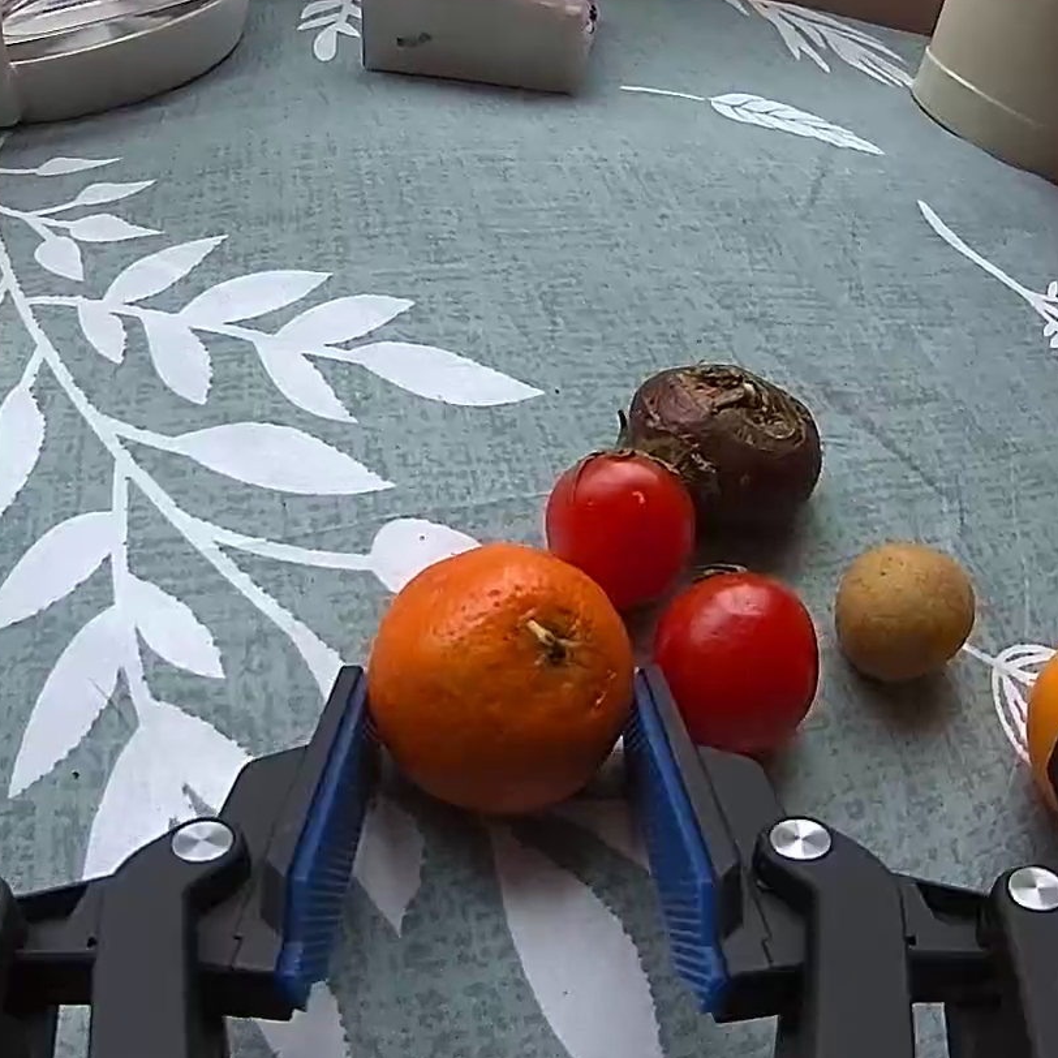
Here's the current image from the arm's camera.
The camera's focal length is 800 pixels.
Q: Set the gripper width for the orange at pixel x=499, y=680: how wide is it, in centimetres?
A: 3.7
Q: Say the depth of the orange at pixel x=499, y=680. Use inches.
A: 4.0
